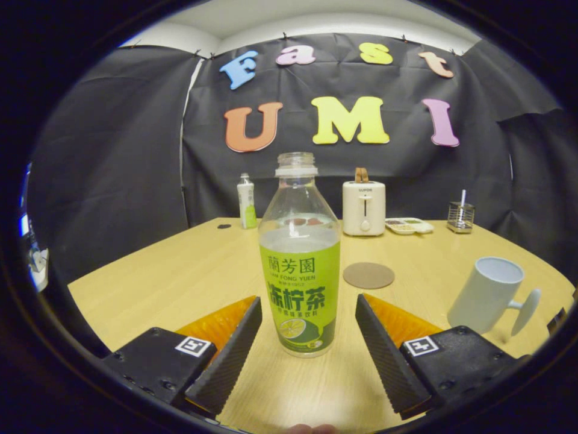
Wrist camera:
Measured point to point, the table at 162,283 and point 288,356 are twenty-seven centimetres apart.
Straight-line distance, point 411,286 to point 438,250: twenty-one centimetres.
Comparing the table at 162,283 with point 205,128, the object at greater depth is point 205,128.
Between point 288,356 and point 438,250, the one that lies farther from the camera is point 438,250.
